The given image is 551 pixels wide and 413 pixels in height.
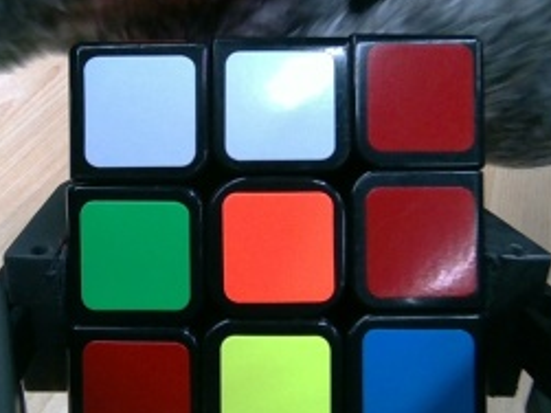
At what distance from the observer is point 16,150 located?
0.25 metres

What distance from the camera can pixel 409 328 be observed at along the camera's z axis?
64 mm

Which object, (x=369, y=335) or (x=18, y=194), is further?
(x=18, y=194)

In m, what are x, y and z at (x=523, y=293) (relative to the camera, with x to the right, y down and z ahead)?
(0.033, 0.012, 0.070)

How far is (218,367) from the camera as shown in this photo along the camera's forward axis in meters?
0.06

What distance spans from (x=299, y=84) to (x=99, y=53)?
2.7 cm

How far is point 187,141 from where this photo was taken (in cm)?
6.0

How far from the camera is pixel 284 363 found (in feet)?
0.21

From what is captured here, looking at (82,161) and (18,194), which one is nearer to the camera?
(82,161)

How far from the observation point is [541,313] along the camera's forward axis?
70mm

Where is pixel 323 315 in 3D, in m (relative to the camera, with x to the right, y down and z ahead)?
(0.006, 0.014, 0.064)

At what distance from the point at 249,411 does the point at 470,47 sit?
55 millimetres

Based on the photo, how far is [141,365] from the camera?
0.205 feet

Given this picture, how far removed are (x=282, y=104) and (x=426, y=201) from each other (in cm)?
2.3

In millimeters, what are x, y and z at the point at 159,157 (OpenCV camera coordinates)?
(-15, -6, 60)

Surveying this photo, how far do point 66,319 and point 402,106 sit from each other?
0.177 ft

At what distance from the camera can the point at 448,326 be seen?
0.07 m

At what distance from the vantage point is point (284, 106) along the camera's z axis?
0.205 feet

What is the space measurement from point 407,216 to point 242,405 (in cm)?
3.3

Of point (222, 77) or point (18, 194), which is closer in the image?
point (222, 77)
